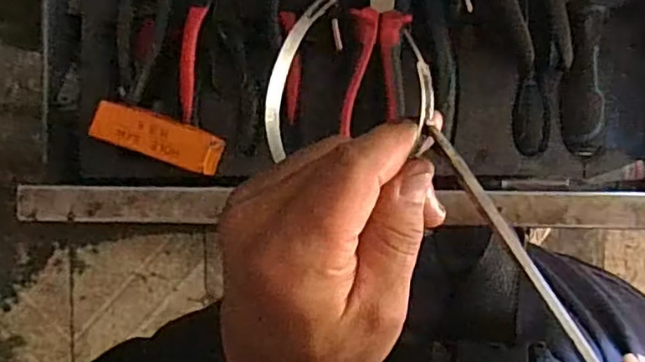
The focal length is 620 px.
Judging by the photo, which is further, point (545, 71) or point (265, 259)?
point (545, 71)

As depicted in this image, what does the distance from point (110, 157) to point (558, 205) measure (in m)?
0.320

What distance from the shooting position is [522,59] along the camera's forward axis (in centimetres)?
41.4

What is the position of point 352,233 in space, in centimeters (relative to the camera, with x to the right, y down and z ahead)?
(1.2, 1.9, 23.3)

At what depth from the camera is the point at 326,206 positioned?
0.228 m

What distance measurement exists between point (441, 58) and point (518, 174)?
0.097m

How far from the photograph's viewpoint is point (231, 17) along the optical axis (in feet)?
1.460

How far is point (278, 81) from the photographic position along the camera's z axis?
33.1 cm

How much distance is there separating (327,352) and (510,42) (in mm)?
266

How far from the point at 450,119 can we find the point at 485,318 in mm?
165

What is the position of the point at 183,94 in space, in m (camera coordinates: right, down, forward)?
(-0.094, -0.061, 0.441)

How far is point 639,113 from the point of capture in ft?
1.375

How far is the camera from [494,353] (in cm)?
29.6

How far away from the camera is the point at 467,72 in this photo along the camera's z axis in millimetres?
424

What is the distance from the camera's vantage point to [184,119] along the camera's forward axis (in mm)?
442

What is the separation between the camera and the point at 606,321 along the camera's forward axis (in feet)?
1.031

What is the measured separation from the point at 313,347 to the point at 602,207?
0.243m

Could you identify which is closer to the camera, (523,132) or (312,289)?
(312,289)

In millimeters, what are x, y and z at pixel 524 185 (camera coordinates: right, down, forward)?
(141, 3, 420)

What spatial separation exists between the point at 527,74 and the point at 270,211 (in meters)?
0.256

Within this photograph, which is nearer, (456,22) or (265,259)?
(265,259)
